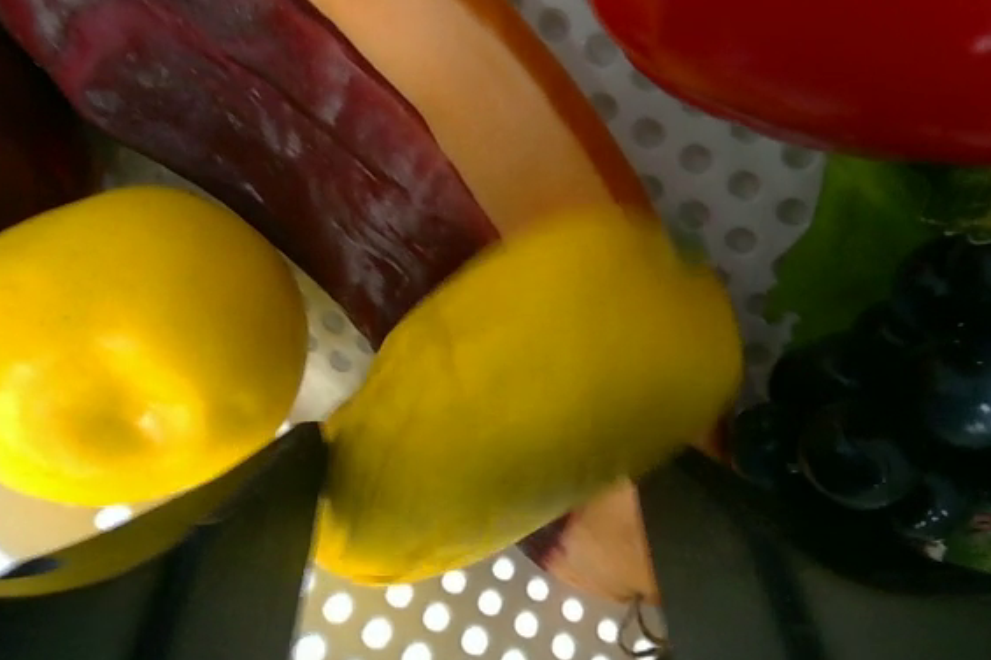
- lateral gap from the jaws to the lemon @ <111, 344>: left 7 centimeters
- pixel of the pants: not found
- sideways offset of the yellow fruit @ <532, 380> from fingertips: right 1 centimeter
